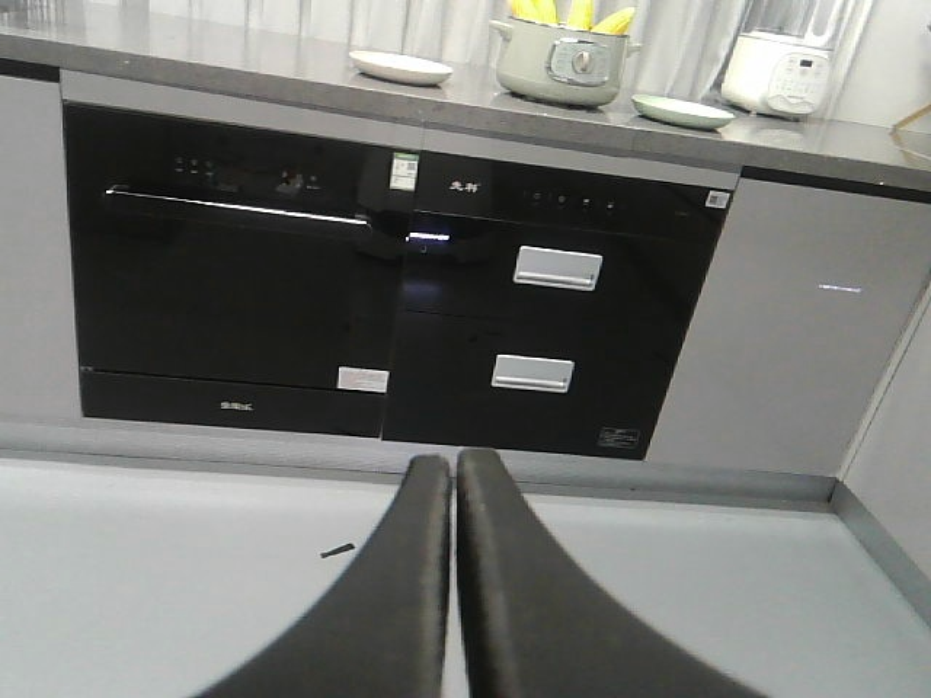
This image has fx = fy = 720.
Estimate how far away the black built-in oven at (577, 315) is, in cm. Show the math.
Actual size ≈ 60.1 cm
Opposite edges: (402, 294), (685, 329)
Size in the image = √((685 - 402)² + (329 - 294)²) = 285 px
Depth = focal length · actual size / size in the image = 720 · 60.1 / 285 = 151.8 cm
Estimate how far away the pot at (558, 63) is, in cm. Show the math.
Actual size ≈ 24.7 cm
Opposite edges: (501, 55), (622, 73)
Size in the image = √((622 - 501)² + (73 - 55)²) = 122 px
Depth = focal length · actual size / size in the image = 720 · 24.7 / 122 = 145.8 cm
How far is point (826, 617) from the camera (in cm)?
151.0
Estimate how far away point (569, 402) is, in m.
1.583
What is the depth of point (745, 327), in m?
1.451
